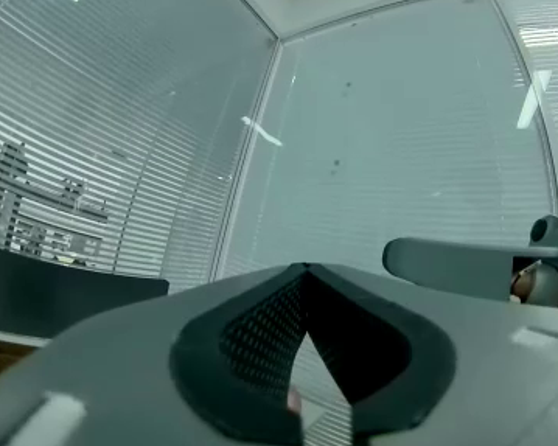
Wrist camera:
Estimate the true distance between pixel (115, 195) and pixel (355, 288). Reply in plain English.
818 millimetres
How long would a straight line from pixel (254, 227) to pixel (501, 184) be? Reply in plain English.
That's roughly 883 millimetres.
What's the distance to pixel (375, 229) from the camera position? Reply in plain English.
Close to 697 millimetres.
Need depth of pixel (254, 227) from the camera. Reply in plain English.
Estimated at 998 millimetres.
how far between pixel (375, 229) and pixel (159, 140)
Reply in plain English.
Somewhere around 790 millimetres.
